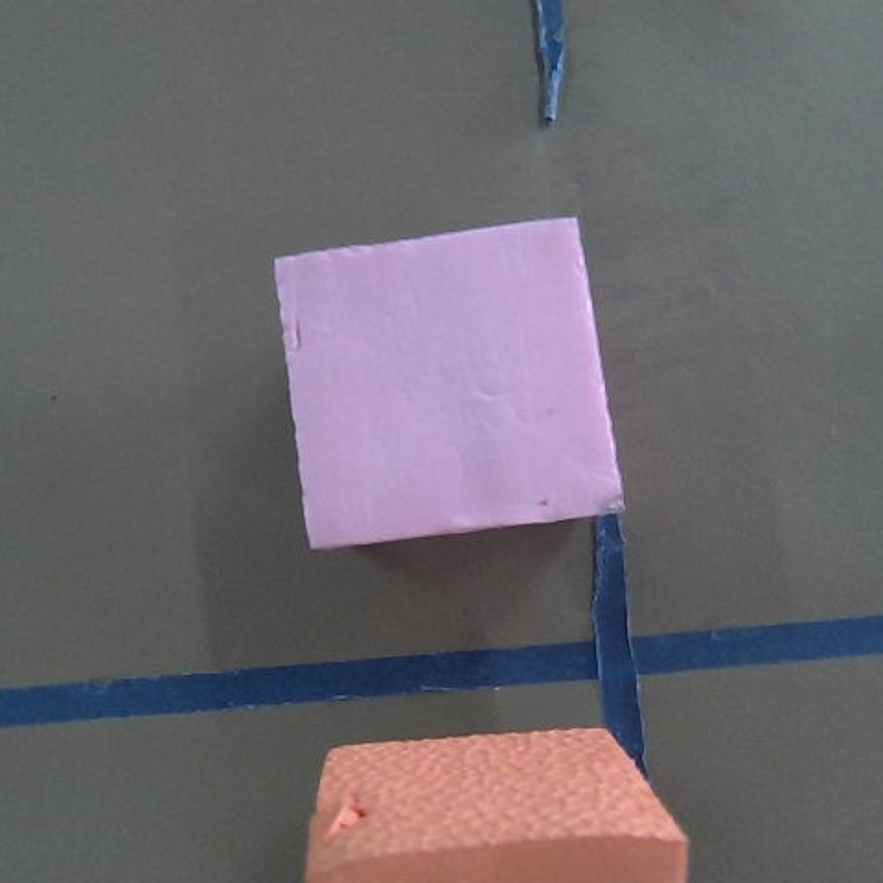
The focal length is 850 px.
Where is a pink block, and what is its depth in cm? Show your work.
Location: (442, 357)
Endpoints: (293, 405), (598, 363)
Apparent span = sqrt((598 - 293)**2 + (405 - 363)**2) = 308 px
Real span ~ 6.1 cm
Distance from the camera = focal length * real span / apparent span = 850 * 6.1 / 308 = 16.8 cm
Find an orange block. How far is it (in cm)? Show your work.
Location: (512, 808)
Endpoints: (317, 805), (663, 805)
Apparent span = 663 - 317 = 346 px
Real span ~ 5.3 cm
Distance from the camera = focal length * real span / apparent span = 850 * 5.3 / 346 = 13.0 cm
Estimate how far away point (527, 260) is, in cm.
17.3
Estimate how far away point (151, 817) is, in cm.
22.0
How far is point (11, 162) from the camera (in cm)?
24.2
